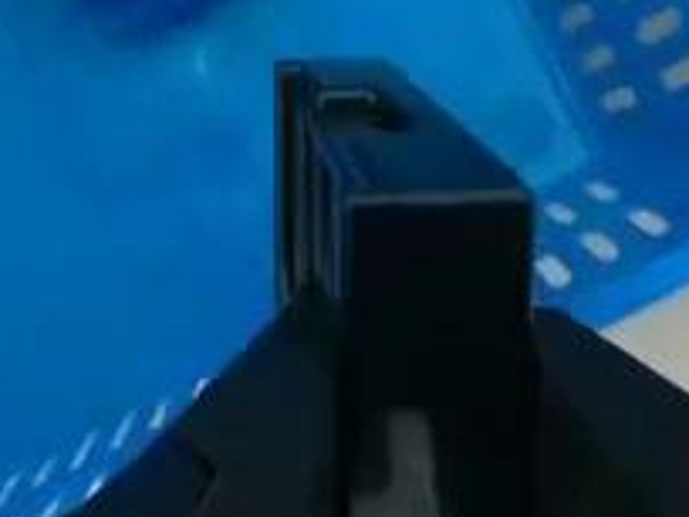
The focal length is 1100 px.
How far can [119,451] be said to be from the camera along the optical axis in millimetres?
179

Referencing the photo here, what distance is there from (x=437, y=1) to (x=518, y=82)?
1.9cm

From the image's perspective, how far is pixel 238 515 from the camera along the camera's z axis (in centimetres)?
6.5

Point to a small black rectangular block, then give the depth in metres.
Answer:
(386, 231), 0.085 metres

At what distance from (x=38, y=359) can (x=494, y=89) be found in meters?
0.092

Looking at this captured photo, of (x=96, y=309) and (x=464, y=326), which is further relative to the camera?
(x=96, y=309)

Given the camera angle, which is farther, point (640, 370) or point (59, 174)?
point (59, 174)

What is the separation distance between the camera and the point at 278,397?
0.082 metres

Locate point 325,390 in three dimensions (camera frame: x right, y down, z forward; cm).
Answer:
(-0.2, 1.0, 8.3)

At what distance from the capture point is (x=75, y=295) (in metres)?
0.191

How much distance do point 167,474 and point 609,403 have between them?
0.033 meters

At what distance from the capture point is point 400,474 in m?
0.088

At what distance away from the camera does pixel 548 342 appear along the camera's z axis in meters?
0.094

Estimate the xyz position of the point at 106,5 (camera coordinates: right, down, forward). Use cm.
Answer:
(-4.1, -4.3, 18.2)

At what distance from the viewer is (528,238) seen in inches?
3.37

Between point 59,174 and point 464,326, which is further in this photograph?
point 59,174

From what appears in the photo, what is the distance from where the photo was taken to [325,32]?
0.605ft
